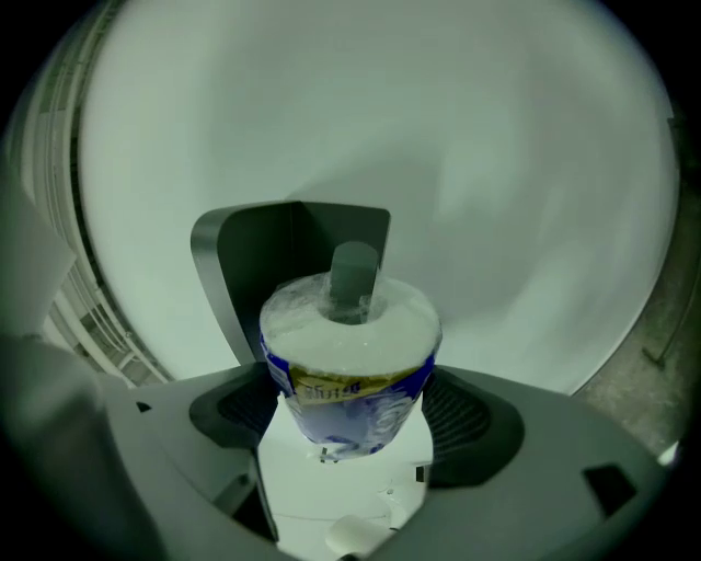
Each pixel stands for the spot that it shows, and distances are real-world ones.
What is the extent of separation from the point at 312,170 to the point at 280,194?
0.116 ft

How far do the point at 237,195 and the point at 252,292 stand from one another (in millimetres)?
114

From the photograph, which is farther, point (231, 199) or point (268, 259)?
point (231, 199)

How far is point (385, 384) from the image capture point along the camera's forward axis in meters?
0.051

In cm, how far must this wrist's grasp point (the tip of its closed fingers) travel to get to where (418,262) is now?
10.2

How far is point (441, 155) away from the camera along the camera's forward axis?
0.097 m

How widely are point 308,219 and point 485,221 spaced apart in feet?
0.494

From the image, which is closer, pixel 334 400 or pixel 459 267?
pixel 334 400

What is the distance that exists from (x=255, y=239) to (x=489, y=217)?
6.90 inches

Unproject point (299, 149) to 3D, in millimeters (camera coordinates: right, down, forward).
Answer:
(-41, -106, 109)

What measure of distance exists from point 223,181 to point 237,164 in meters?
0.024

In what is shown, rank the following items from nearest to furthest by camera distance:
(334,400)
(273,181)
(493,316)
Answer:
(334,400), (273,181), (493,316)

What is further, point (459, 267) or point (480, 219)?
point (459, 267)

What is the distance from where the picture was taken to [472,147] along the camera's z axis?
0.288 feet

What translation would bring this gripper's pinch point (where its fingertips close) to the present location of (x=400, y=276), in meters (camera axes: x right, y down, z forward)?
(0.052, -0.057, 0.042)

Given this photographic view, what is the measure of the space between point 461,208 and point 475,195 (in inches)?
0.65

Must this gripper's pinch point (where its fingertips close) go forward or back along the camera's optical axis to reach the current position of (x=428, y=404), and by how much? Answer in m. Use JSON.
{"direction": "back", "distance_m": 0.037}

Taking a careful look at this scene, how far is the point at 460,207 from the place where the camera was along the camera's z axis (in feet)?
0.367

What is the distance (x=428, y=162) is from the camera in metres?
0.101

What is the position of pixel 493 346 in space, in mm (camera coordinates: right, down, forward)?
(191, 88, 173)

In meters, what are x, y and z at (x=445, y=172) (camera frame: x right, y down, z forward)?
(0.071, -0.082, 0.102)

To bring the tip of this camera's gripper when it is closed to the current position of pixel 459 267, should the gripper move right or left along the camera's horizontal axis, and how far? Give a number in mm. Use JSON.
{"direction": "right", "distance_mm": 106}

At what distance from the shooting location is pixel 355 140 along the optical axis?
0.102 m

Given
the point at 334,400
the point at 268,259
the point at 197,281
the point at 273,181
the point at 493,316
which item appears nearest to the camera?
the point at 334,400

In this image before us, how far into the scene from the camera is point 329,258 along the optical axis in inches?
5.69

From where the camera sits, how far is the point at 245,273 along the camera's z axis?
3.26 inches

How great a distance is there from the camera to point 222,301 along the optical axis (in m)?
0.074
